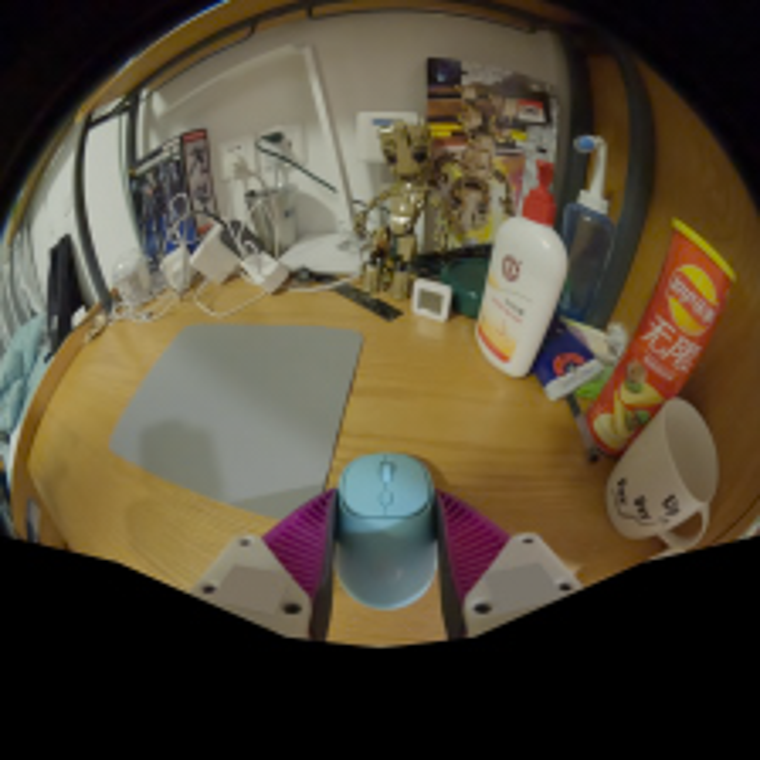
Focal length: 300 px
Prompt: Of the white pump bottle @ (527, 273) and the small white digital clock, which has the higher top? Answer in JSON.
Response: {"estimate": "white pump bottle"}

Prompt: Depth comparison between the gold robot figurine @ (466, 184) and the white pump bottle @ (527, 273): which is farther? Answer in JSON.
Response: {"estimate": "gold robot figurine"}

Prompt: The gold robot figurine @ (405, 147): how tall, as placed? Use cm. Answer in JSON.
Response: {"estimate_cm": 21.3}

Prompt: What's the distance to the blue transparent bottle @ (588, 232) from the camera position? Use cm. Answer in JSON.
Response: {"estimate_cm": 24.2}

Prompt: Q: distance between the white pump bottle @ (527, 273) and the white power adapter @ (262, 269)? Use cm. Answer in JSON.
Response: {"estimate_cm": 33.5}

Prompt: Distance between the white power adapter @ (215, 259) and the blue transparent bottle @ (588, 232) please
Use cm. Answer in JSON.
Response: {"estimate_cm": 52.4}

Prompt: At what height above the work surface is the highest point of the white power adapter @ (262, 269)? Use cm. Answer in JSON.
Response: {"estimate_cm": 4.3}

